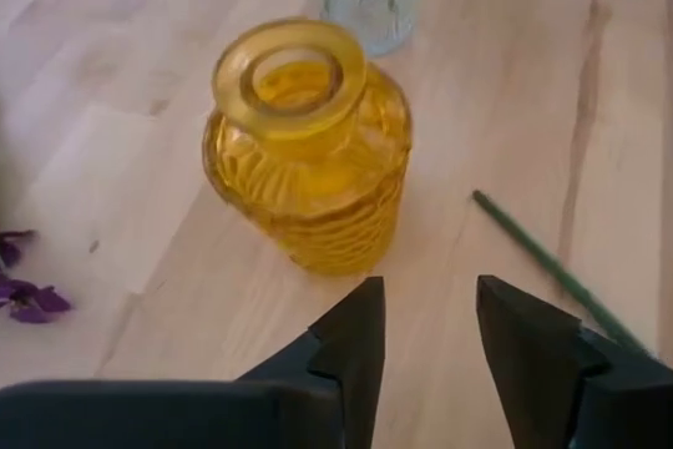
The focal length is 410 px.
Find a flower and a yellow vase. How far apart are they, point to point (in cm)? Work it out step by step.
Flower: pixel (36, 303), depth: about 18.3 cm
Yellow vase: pixel (305, 147), depth: about 11.7 cm
Offset in the image plane: about 15.0 cm
Depth offset = 18.3 - 11.7 = 6.6 cm
Total distance = sqrt(offset in the image plane^2 + depth offset^2) = sqrt(15.0^2 + 6.6^2) = 16.4 cm
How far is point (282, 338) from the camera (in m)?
0.185
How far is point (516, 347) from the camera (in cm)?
7.8
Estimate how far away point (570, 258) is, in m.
0.199
